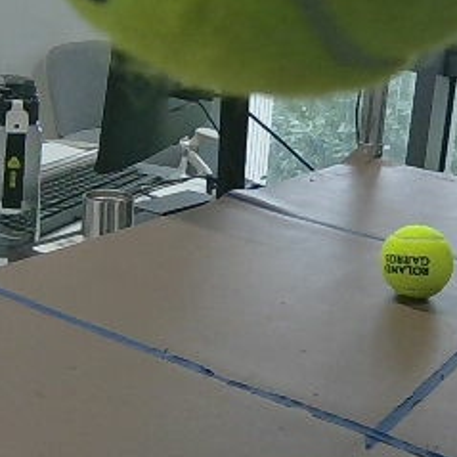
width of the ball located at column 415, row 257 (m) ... 0.064
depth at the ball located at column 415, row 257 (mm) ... 799
